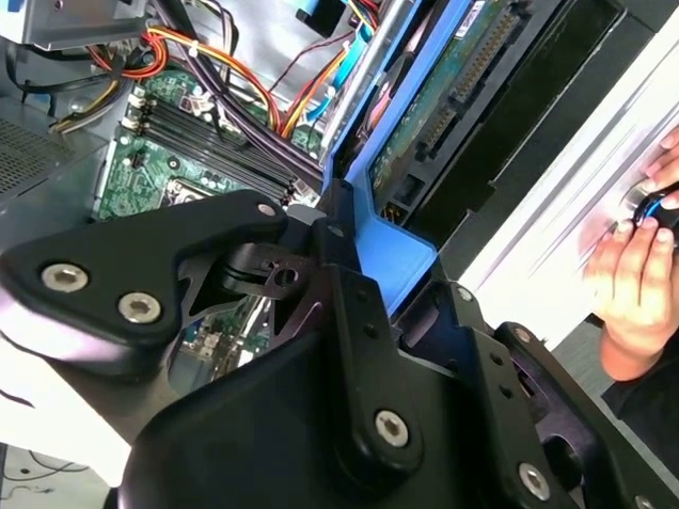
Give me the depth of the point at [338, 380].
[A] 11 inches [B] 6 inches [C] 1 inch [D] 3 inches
D

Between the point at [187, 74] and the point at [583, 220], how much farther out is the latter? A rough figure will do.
3 inches

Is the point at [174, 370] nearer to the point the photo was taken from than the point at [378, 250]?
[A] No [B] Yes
A

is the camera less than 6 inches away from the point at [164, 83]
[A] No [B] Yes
A

